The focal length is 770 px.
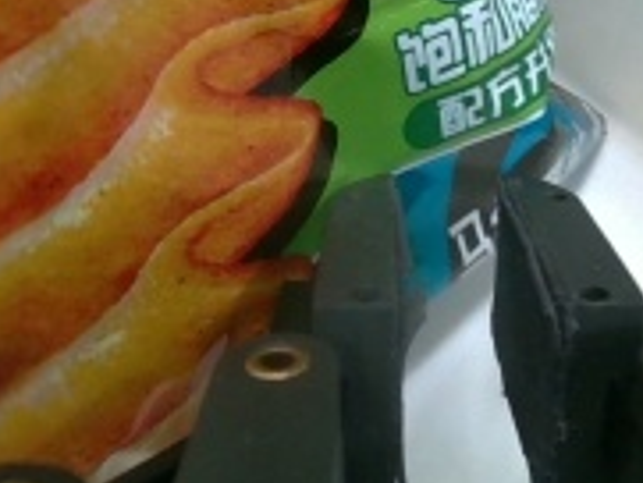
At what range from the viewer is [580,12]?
141mm

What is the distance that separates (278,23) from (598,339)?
4.6 centimetres

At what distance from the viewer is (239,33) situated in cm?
7.9

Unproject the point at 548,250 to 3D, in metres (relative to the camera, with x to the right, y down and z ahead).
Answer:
(0.025, 0.001, 0.085)

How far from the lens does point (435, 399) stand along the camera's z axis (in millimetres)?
137

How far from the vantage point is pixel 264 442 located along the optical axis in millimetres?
62

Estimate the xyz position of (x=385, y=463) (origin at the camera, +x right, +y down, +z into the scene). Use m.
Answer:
(0.006, 0.022, 0.077)

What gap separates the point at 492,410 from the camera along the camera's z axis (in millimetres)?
136

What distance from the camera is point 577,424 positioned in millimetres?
77

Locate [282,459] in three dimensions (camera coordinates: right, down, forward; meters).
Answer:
(-0.003, 0.017, 0.060)

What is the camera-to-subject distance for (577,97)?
154 millimetres

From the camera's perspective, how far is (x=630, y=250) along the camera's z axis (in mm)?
146

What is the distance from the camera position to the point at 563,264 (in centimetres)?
8.2
